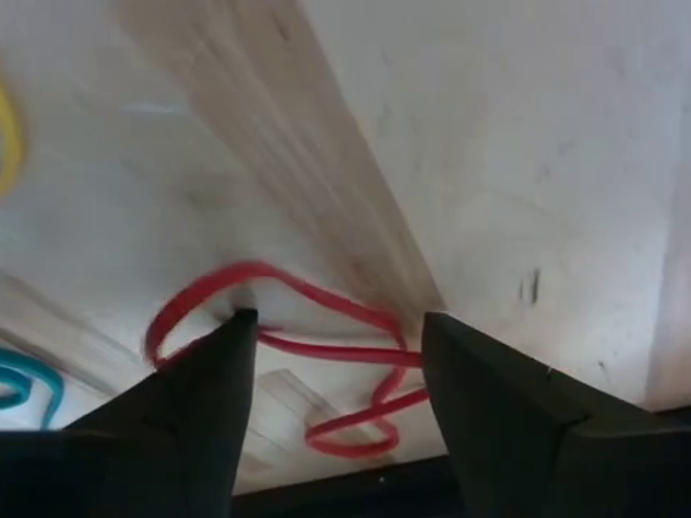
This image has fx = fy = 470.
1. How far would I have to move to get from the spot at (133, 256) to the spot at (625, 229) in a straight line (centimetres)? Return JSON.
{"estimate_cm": 8.7}
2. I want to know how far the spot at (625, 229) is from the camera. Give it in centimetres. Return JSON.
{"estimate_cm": 8.7}
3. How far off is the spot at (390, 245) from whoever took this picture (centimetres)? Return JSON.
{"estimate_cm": 8.5}
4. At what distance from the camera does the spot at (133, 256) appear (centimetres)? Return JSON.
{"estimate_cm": 7.9}
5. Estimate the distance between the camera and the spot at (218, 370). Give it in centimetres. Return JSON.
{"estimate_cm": 7.4}
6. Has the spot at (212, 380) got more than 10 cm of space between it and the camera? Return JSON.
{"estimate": false}
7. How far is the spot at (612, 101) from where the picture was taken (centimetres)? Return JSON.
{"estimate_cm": 6.5}
